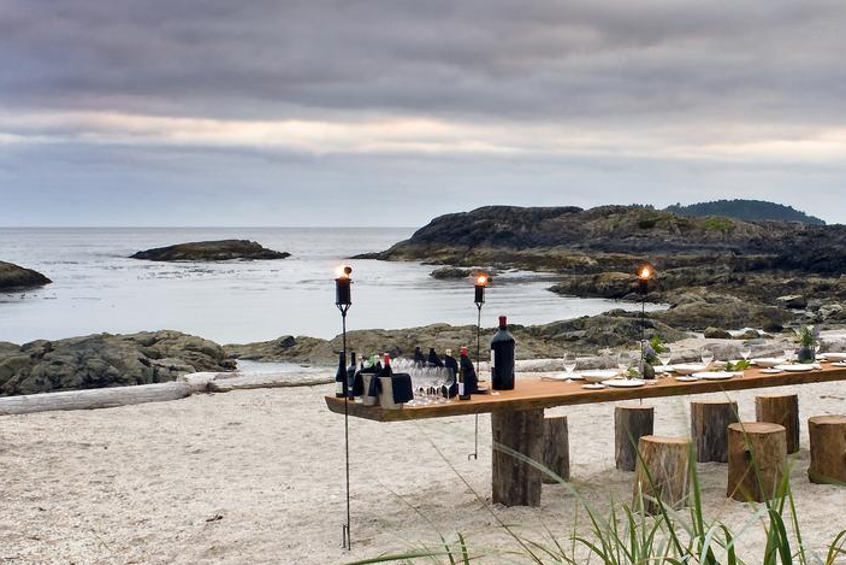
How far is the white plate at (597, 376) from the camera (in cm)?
576.6
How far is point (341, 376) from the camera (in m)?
5.06
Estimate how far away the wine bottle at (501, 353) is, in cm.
533.2
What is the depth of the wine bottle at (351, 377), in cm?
508.6
